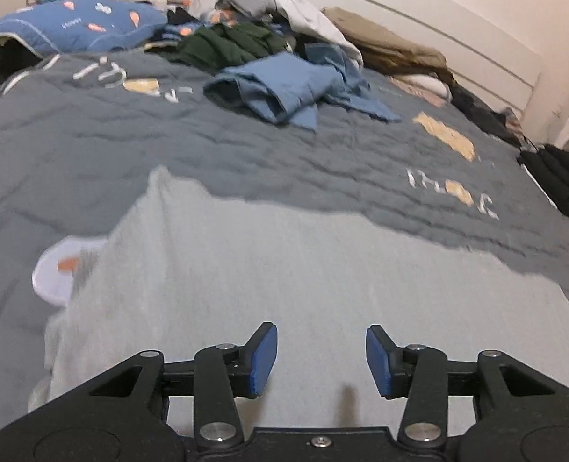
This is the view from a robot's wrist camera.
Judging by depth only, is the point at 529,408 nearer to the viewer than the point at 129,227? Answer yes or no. Yes.
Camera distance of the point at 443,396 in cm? The point at 443,396 sits about 6.8 centimeters away.
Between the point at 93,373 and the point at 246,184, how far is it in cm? That's roughly 25.1 centimeters.
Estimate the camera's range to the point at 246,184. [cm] Around 35.8 centimeters.
